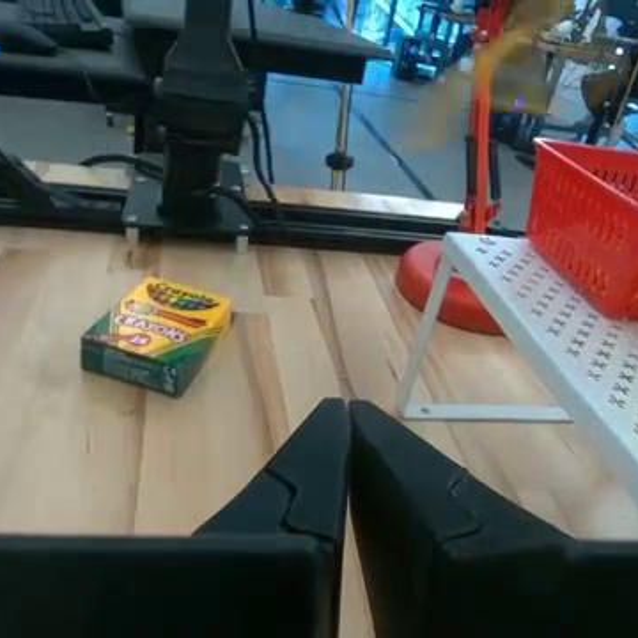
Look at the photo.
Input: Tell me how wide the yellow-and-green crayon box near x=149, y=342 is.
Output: 79 millimetres
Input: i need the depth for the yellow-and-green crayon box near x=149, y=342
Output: 386 millimetres
